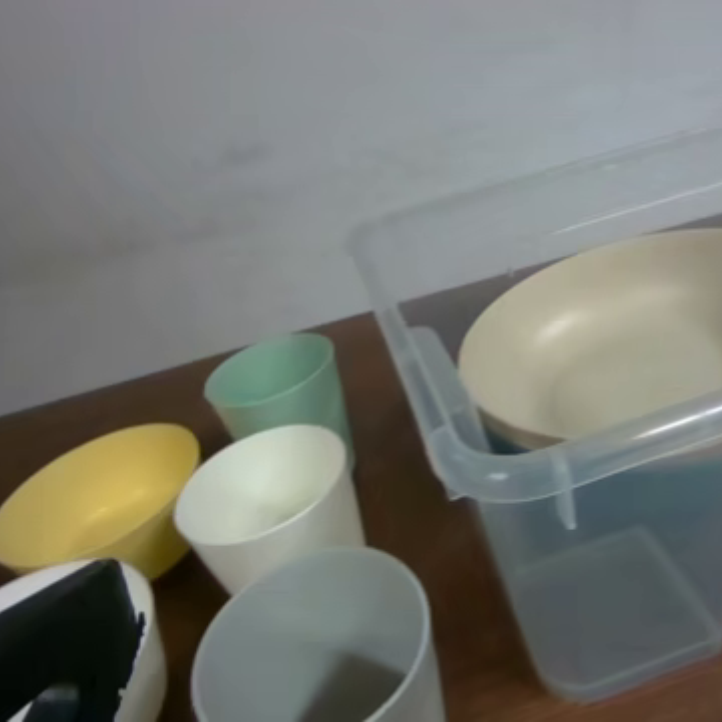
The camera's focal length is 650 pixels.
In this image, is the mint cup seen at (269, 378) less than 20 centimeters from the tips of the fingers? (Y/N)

N

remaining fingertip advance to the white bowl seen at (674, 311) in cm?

31.9 centimeters

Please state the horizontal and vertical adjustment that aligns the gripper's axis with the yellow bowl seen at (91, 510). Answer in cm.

23.1 centimeters left, 19.5 centimeters down

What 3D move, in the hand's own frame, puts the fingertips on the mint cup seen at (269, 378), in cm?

11.1 centimeters left, 11.1 centimeters down, 28.2 centimeters forward

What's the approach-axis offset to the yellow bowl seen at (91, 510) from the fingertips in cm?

25.9 centimeters

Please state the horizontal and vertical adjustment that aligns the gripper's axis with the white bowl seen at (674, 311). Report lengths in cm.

14.3 centimeters right, 8.2 centimeters down

